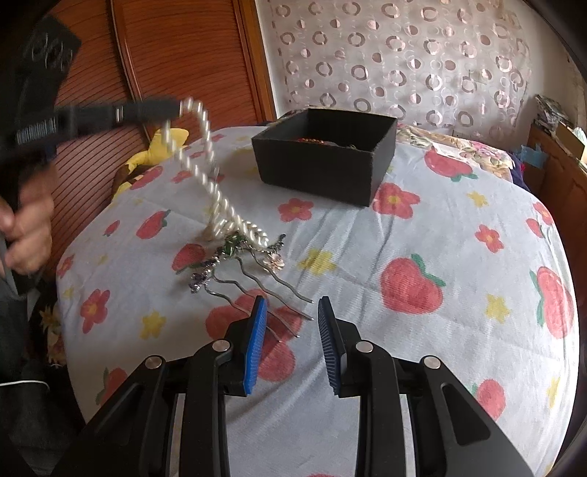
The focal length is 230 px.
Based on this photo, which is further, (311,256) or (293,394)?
(311,256)

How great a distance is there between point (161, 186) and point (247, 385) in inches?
13.60

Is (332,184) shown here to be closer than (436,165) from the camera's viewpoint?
Yes

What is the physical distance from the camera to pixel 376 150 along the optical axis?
0.16 meters

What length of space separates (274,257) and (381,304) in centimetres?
8.6

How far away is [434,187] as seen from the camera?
0.21m

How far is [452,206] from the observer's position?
0.19m

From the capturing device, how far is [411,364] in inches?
2.73

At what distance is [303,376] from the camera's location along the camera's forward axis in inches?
4.50

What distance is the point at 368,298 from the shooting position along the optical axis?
14.2cm

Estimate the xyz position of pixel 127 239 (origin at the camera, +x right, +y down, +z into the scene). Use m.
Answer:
(-0.208, -0.010, 0.230)

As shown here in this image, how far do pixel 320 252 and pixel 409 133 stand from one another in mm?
1154

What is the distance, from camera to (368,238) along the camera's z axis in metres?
0.18

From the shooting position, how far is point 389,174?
9.33 inches

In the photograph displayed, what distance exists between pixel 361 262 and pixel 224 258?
11.0 cm

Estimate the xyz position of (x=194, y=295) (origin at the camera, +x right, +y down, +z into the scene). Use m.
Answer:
(-0.077, 0.038, 0.162)

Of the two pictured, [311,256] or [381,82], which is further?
[381,82]
